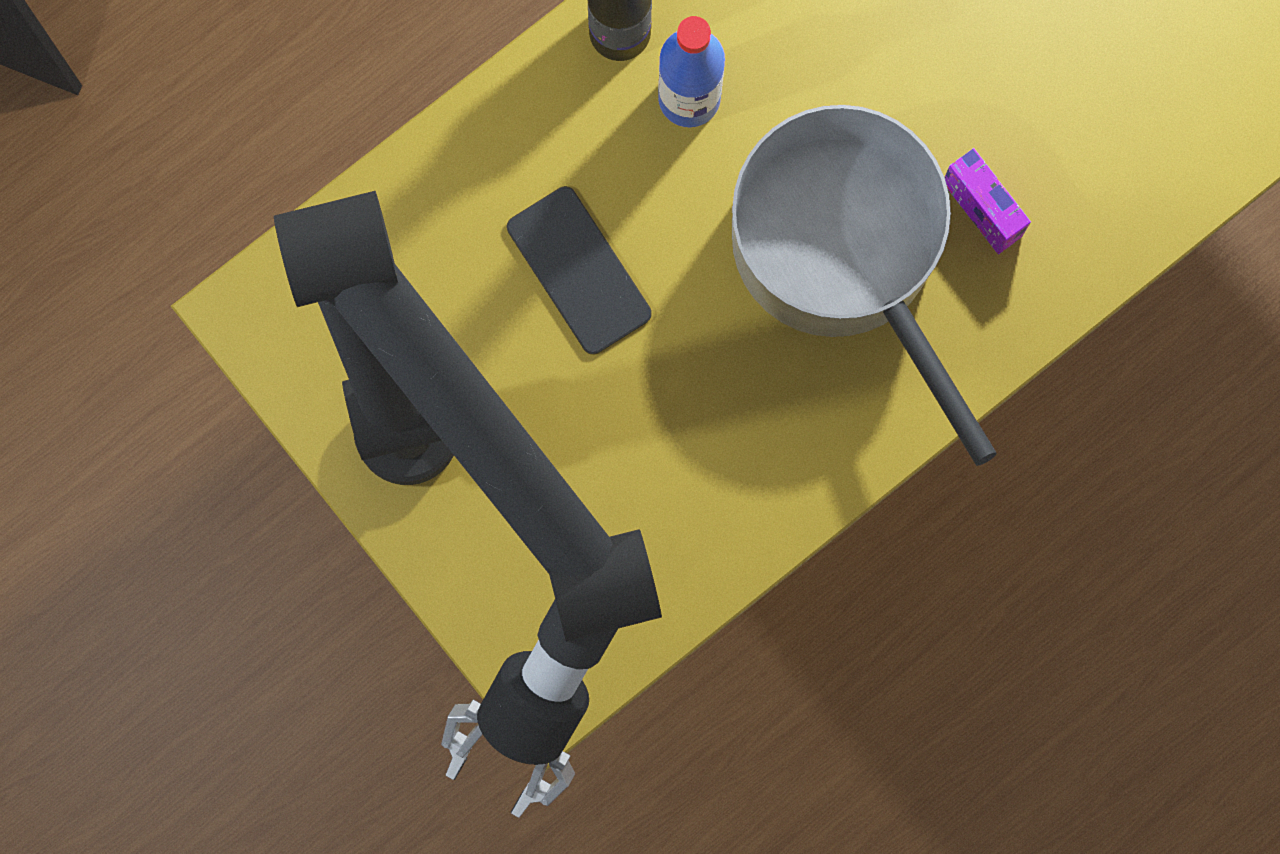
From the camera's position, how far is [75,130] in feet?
13.081

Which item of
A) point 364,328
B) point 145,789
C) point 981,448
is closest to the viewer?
point 364,328

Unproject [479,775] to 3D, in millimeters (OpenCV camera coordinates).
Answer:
(-195, 423, 3871)

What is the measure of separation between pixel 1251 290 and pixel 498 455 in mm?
1706

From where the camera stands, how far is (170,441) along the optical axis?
154.73 inches

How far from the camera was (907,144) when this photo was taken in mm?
2974

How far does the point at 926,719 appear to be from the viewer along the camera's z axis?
12.736 ft

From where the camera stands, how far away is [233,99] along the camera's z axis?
3993 millimetres

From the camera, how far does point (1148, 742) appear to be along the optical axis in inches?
152.70

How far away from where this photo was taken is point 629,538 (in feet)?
8.434

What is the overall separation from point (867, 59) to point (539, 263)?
0.373 meters

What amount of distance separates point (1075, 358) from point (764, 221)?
1.005 m

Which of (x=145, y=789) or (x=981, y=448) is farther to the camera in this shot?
(x=145, y=789)

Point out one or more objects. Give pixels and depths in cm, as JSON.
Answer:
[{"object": "phone", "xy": [579, 270], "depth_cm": 302.9}, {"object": "box", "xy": [986, 201], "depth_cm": 297.8}]

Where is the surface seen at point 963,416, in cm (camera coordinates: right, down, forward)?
(29.2, -0.9, 287.9)

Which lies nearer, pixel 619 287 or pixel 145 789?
pixel 619 287

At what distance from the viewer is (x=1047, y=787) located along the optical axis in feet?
12.698

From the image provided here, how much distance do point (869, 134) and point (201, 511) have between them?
1238 mm
